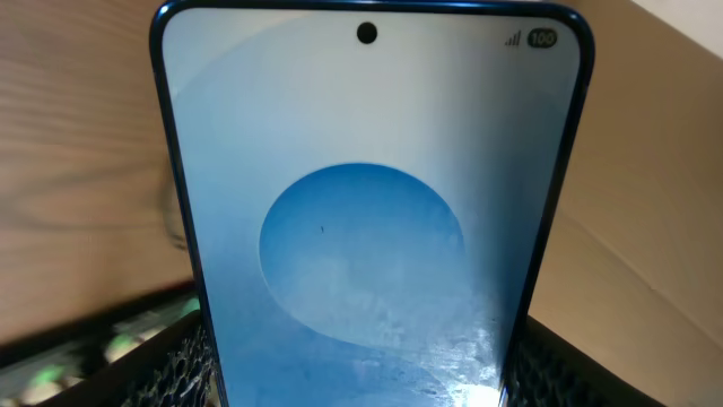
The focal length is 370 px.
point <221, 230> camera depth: 7.6 cm
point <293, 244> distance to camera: 7.7 cm
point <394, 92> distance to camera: 6.4 cm
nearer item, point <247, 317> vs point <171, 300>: point <247, 317>
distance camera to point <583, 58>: 6.1 cm
